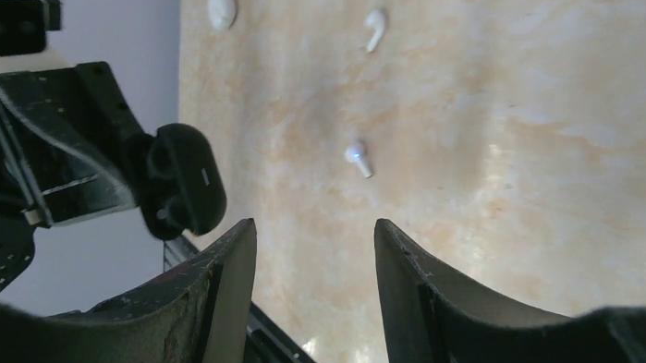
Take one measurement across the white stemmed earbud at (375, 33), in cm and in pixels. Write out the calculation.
Physical span: about 3.0 cm
Edges: (375, 9), (375, 50)
Span in pixels = 50 - 9 = 41 px
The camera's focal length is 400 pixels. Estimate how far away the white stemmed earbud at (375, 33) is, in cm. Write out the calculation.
Distance from the camera = focal length * physical span / span in pixels = 400 * 3.0 / 41 = 29.3 cm
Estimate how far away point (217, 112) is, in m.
0.56
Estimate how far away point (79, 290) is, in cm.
71.3
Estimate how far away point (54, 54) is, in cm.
28.7
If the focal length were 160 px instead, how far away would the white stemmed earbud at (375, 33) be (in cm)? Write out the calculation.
Distance from the camera = focal length * physical span / span in pixels = 160 * 3.0 / 41 = 11.7 cm
